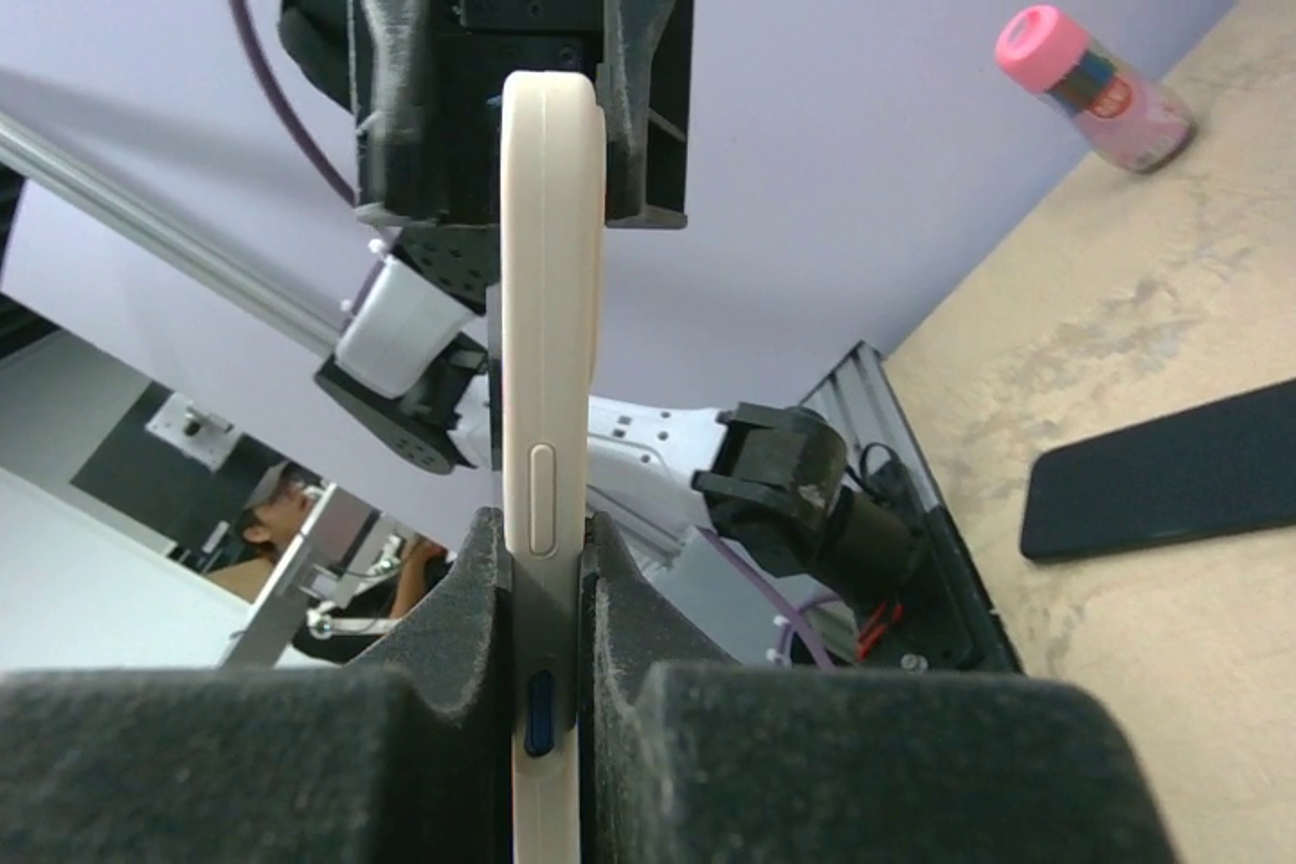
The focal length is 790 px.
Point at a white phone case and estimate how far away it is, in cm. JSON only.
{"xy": [551, 116], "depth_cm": 8.5}
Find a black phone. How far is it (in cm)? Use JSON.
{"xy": [1192, 476], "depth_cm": 35.6}
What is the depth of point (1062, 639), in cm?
38.1
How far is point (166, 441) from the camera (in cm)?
119.0
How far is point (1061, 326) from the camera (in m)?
0.507
